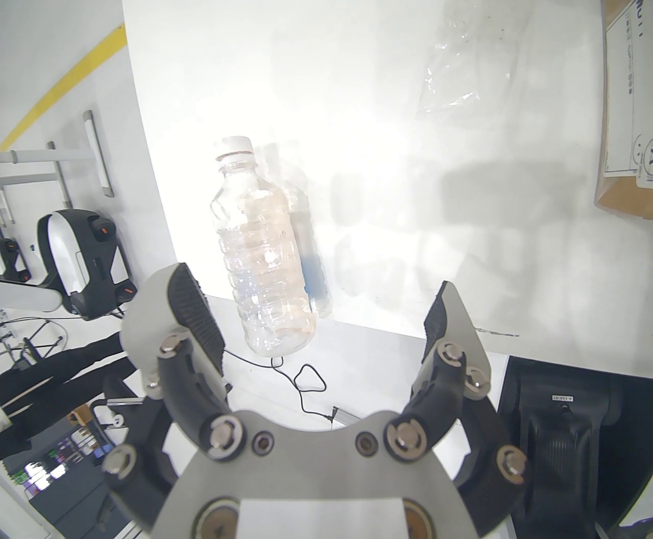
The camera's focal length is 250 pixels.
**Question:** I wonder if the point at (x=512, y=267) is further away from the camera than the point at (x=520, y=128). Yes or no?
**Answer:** Yes.

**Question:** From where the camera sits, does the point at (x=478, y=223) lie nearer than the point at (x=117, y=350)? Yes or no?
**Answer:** Yes.

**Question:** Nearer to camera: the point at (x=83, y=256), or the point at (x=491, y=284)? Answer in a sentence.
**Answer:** That's the point at (x=491, y=284).

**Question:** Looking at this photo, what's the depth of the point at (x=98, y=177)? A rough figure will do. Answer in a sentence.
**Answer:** I'd estimate 1.44 m.

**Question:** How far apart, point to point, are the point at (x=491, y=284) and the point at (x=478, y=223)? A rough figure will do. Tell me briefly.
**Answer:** About 0.04 m.

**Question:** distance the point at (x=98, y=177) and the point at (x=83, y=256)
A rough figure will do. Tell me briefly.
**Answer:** roughly 0.51 m

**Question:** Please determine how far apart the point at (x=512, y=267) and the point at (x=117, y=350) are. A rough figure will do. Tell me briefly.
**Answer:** About 1.95 m.

